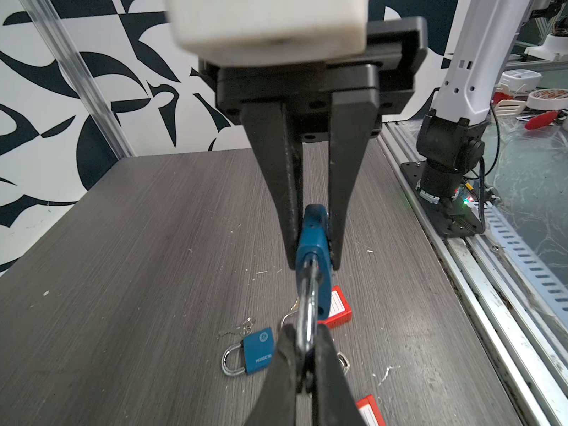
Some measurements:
Q: Distance from pixel <523, 96> to pixel <465, 169>?
A) 2745 millimetres B) 1630 millimetres C) 575 millimetres D) 968 millimetres
A: C) 575 millimetres
Q: Guess how far pixel <465, 169> is from the lens.
A) 1206 millimetres B) 649 millimetres C) 188 millimetres D) 350 millimetres
A: D) 350 millimetres
Q: Determine whether pixel <91, 369> is located at a distance greater than 100 millimetres from the camera.
A) No B) Yes
A: B) Yes
Q: What's the range from the camera to pixel <316, 240>?
A) 63 millimetres B) 108 millimetres
A: B) 108 millimetres
Q: Give the range difference of pixel <125, 145> relative to pixel <334, 394>.
A) 1341 millimetres B) 666 millimetres C) 470 millimetres D) 946 millimetres
A: B) 666 millimetres
Q: distance from camera to pixel <523, 96>?
A) 1287 millimetres B) 635 millimetres
A: B) 635 millimetres
Q: Camera distance of pixel <361, 148>?
A) 35 millimetres B) 100 millimetres C) 171 millimetres D) 59 millimetres
A: B) 100 millimetres
Q: How far do you reckon pixel <316, 240> is from pixel <91, 369>?
A) 183 millimetres B) 95 millimetres C) 686 millimetres D) 355 millimetres
A: D) 355 millimetres
